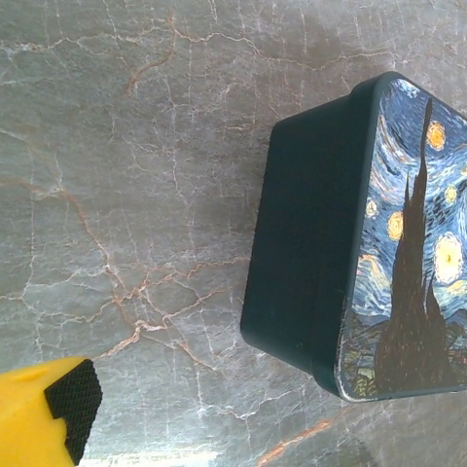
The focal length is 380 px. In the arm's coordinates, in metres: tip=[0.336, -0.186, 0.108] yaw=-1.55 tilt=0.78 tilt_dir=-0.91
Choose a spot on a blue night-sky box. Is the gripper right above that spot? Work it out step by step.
Blue night-sky box: at (403, 243)
Where the gripper would land: (154, 312)
Error right in the image: about 0.075 m
Error up in the image: about 0.029 m
Image right, in the arm's axes = (cos(yaw), sin(yaw)) = (cos(-1.55), sin(-1.55)) = (0.021, -1.000)
Image up, in the arm's axes = (-sin(yaw), cos(yaw)) = (1.000, 0.021)
Move = error right * image right + error up * image up = 0.075 * (0.021, -1.000) + 0.029 * (1.000, 0.021) = (0.031, -0.074) m
Target = tip + move = (0.336, -0.186) + (0.031, -0.074) = (0.367, -0.260) m
Distance to move = sqrt(0.031^2 + (-0.074)^2) = 0.080 m
Lined up (within 0.02 m)? 0.080 >= 0.02, so no
